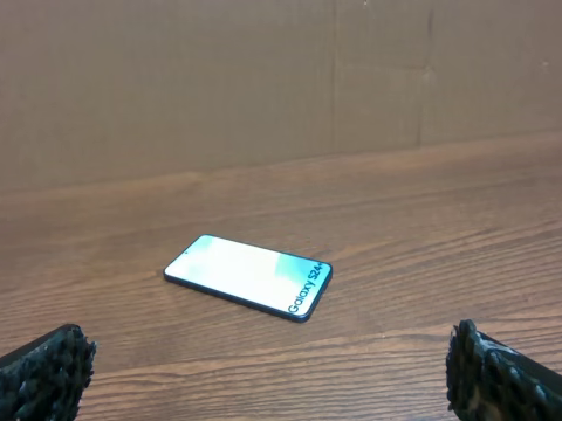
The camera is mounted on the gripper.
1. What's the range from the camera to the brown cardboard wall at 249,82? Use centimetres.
~56.1 centimetres.
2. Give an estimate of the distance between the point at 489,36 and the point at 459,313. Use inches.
~18.3 inches.
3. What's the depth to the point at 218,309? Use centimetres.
~34.2 centimetres.
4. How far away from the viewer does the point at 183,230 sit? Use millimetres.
~461 millimetres.
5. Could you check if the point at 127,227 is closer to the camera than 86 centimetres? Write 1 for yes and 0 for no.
1
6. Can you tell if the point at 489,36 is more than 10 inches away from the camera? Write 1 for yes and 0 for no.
1
